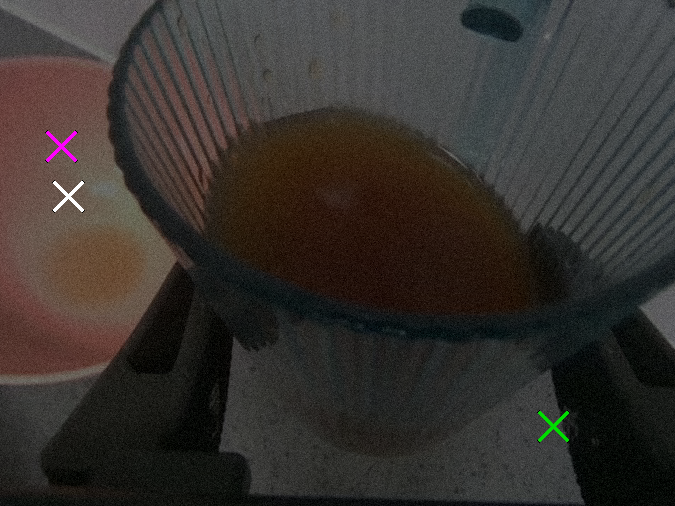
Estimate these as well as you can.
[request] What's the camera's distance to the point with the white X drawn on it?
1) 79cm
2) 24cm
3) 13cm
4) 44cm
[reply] 2
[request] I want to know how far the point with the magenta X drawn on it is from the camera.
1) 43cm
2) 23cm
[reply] 2
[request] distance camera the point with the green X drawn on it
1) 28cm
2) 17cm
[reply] 1
